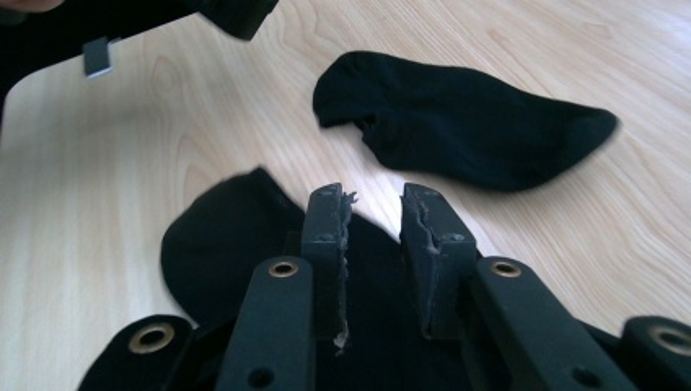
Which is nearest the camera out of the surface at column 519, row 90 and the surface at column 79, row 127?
surface at column 519, row 90
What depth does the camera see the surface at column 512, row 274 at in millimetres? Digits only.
69
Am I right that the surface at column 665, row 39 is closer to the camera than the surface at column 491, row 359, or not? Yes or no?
No
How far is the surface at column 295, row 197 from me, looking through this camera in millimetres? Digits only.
196
